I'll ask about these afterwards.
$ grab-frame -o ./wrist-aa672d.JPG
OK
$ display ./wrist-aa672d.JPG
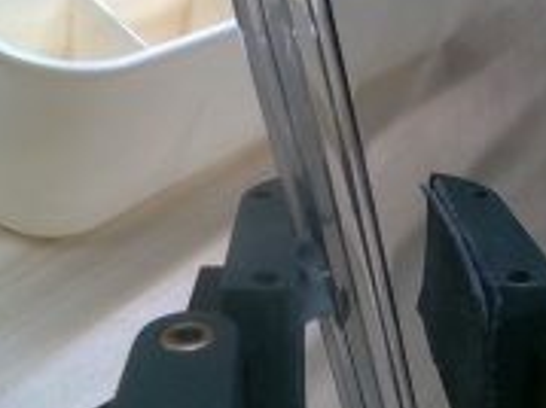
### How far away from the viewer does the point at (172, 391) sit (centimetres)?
about 6.3 cm

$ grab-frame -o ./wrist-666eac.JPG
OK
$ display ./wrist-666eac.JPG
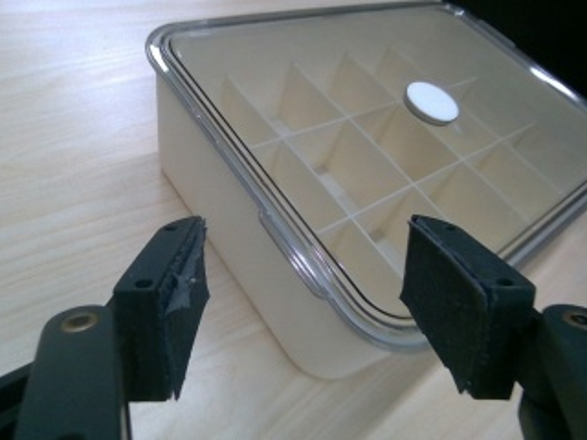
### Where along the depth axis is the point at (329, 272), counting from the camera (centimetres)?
about 15.1 cm

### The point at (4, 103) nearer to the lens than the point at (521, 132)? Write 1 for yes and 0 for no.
1

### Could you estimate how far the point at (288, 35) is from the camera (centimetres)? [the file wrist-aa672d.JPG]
about 8.1 cm

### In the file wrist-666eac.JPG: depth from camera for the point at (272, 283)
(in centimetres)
about 18.7 cm

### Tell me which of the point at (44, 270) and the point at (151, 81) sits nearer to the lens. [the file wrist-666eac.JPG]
the point at (44, 270)

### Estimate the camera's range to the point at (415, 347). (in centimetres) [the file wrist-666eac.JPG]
about 14.9 cm

